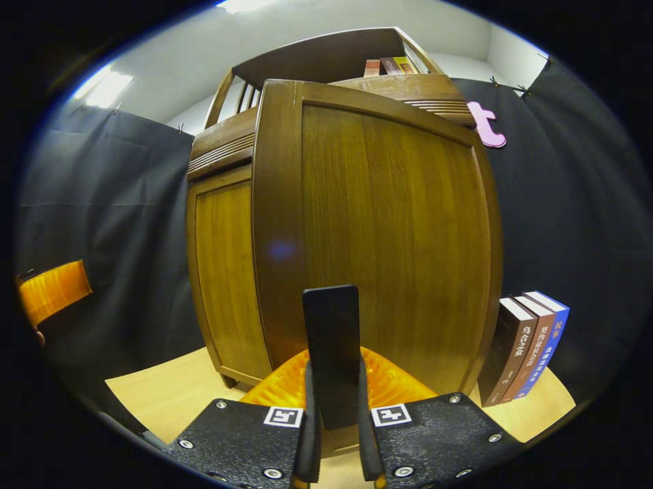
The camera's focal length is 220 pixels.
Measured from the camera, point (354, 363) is 11.0 cm away.
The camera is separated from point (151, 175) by 82.5 cm.
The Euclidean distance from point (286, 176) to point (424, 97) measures 29.3 cm.
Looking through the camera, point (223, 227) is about 38.0 cm away.
